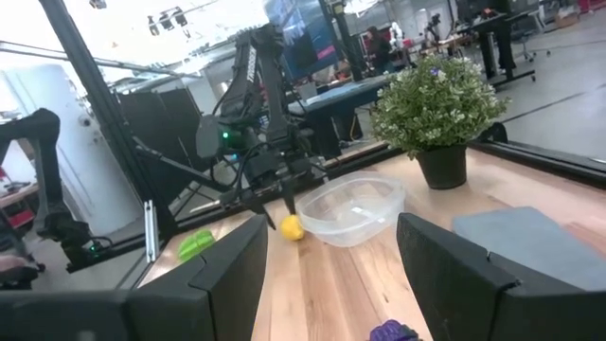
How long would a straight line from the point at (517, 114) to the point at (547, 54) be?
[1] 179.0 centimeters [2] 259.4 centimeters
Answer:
2
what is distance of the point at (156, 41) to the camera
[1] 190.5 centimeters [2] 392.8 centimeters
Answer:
2
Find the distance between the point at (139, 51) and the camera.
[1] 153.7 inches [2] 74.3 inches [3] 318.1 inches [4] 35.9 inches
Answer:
1
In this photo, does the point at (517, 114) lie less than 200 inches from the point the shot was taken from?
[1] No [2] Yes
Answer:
2
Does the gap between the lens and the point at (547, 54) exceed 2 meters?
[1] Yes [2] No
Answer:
1
